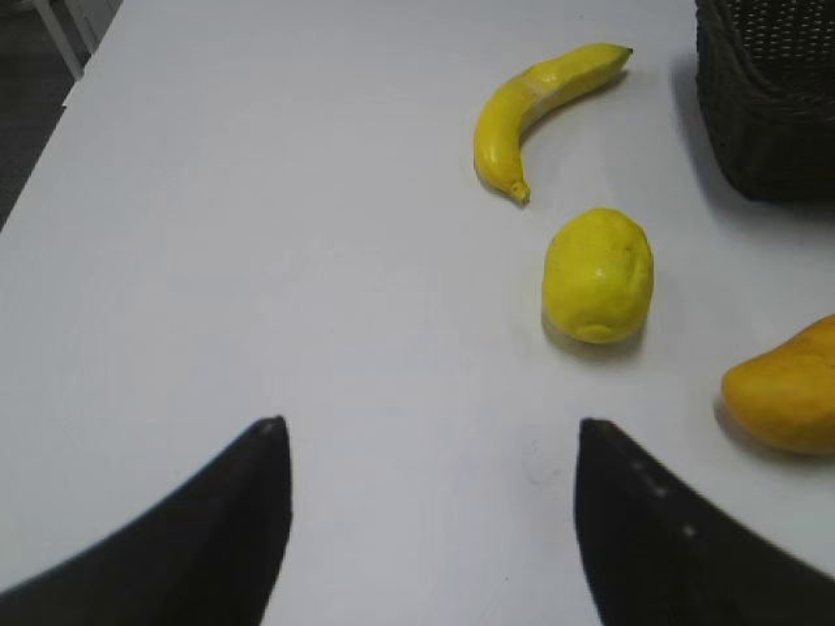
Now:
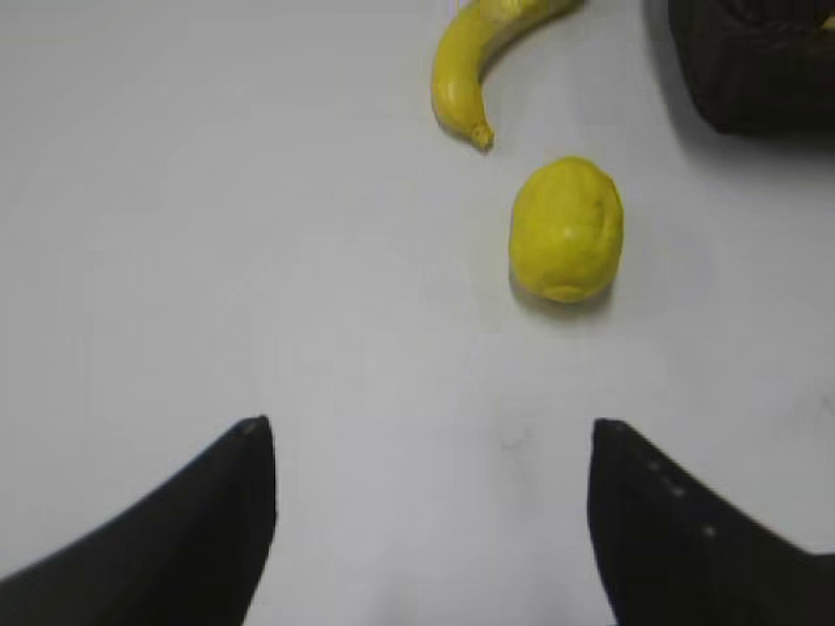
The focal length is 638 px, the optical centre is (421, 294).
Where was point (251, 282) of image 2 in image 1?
[297, 312]
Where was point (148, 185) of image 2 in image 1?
[209, 224]
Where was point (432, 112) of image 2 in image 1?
[474, 171]
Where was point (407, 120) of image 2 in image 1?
[451, 177]
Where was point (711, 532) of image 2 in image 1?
on the gripper
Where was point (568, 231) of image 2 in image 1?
[599, 271]
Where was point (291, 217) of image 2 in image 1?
[338, 256]
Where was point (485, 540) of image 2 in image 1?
[510, 567]
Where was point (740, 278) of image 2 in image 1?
[768, 332]
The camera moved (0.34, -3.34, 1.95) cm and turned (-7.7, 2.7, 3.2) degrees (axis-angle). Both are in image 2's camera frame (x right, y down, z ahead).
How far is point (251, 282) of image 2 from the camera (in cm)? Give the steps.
In image 1: (297, 312)
Lens distortion: small
Corrected for the turn = (297, 312) rotated by (7.7, -2.7, -3.2) degrees = (264, 234)
Parallax in y = 234 − 282 = -48 px
Pixels from centre = 234 − 294 = -60 px
Depth = (focal length × move down − pixels from centre × move ahead) / parallax = (638 × (-3.34) − (-60) × 1.95) / (-48) = (-2130.92 − (-117)) / (-48) = -2013.92 / (-48) = 42.0 cm
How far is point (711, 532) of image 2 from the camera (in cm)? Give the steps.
In image 1: it moves with the camera, so can't triangulate
Depth by eye ≈ 8.0 cm
